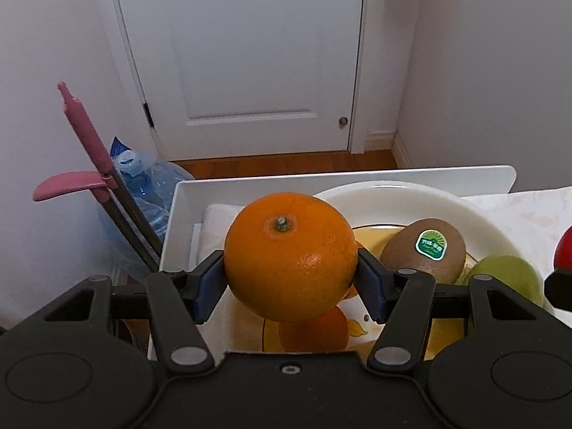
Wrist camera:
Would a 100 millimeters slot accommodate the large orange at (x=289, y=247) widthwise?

Yes.

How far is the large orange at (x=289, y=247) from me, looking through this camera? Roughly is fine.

123 millimeters.

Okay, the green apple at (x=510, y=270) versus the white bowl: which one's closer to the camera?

The green apple.

